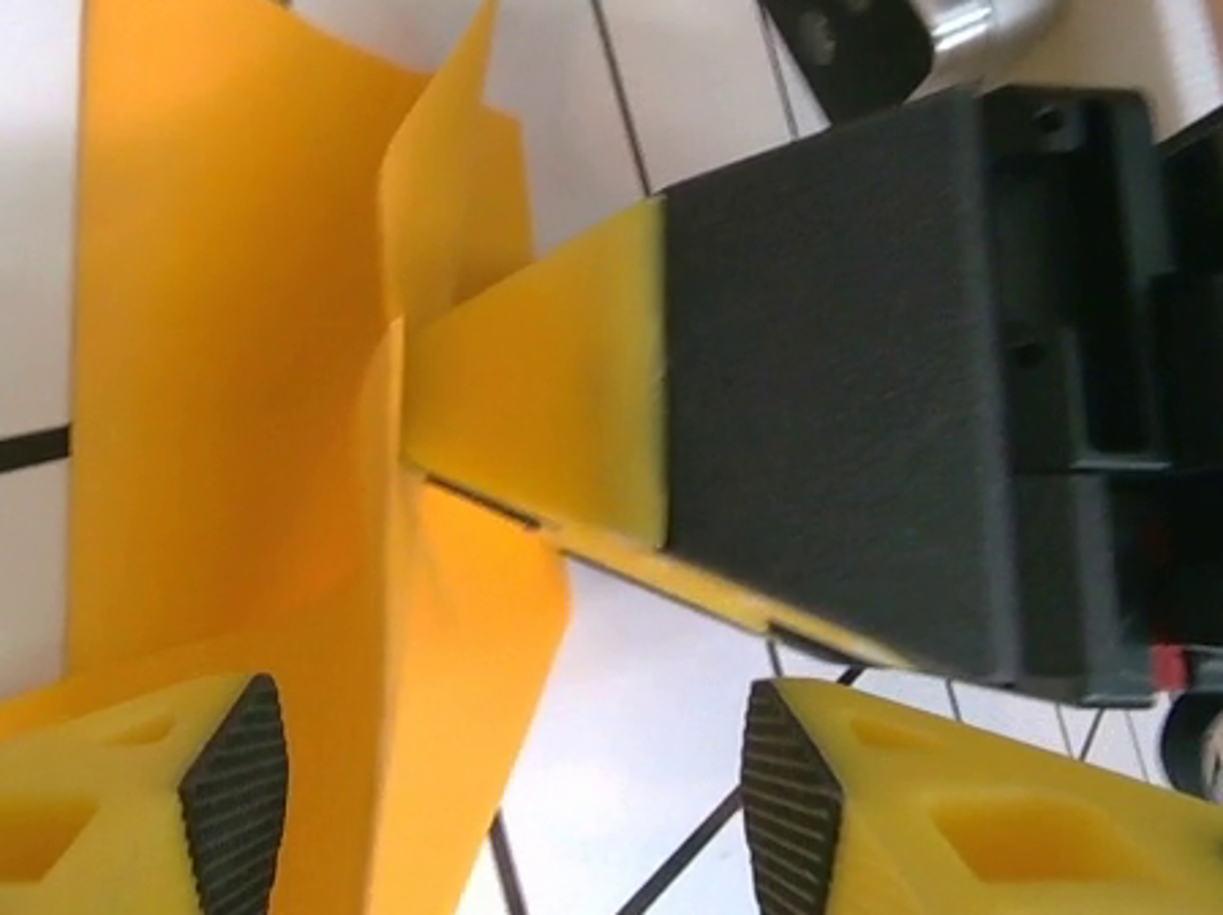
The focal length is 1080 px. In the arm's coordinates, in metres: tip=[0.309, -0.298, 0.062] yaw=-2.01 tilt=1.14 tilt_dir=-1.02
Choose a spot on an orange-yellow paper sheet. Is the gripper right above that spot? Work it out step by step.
Orange-yellow paper sheet: at (295, 197)
Where the gripper would land: (154, 740)
Gap right in the picture ≈ 0.012 m
Gap up in the picture ≈ 0.078 m
Picture right, in the arm's axes = (cos(yaw), sin(yaw)) = (cos(-2.01), sin(-2.01)) = (-0.425, -0.905)
Picture up, in the arm's axes = (-sin(yaw), cos(yaw)) = (0.905, -0.425)
Move = gap right · picture right + gap up · picture up = 0.012 · (-0.425, -0.905) + 0.078 · (0.905, -0.425) = (0.065, -0.044) m
New position = tip + move = (0.309, -0.298) + (0.065, -0.044) = (0.374, -0.342) m
Length of the move = √(0.065² + (-0.044)²) = 0.078 m
Lined up (within 0.02 m)? 0.078 ≥ 0.02, so no
